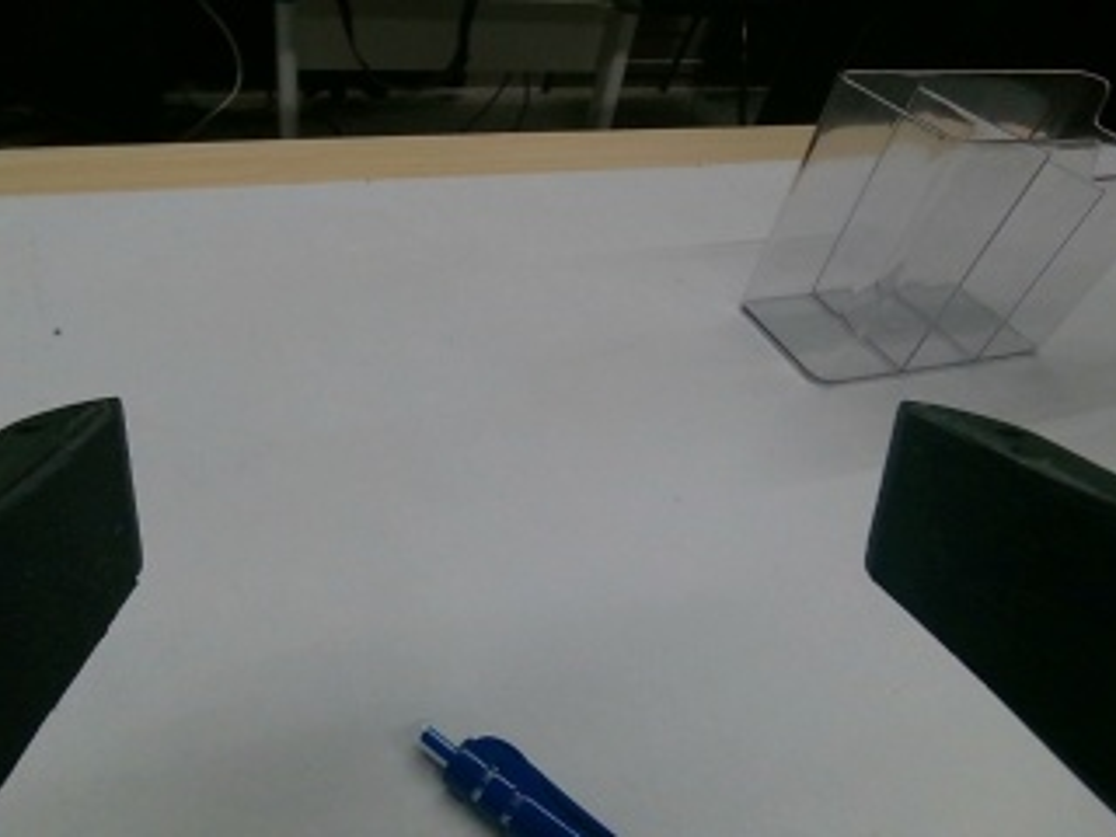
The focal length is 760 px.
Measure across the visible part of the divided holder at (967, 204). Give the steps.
True size ~ 16.0 cm
Edges: (799, 367), (1064, 71)
Size in pixels = sqrt((1064 - 799)**2 + (367 - 71)**2) = 397 px
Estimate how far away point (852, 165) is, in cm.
28.6
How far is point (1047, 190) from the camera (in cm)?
27.5
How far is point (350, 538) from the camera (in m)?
0.22
